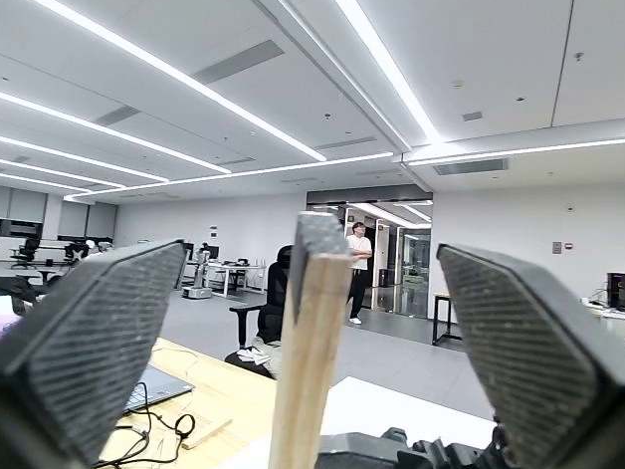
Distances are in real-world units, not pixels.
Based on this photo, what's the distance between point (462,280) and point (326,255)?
Around 0.043 m.
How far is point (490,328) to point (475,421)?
Around 0.974 m.
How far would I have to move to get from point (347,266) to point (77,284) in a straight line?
Around 0.046 m.
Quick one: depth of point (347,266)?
Around 0.056 m.
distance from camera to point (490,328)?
Around 0.067 m.
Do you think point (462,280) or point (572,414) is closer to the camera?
Point (572,414).
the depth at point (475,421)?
Around 0.808 m.
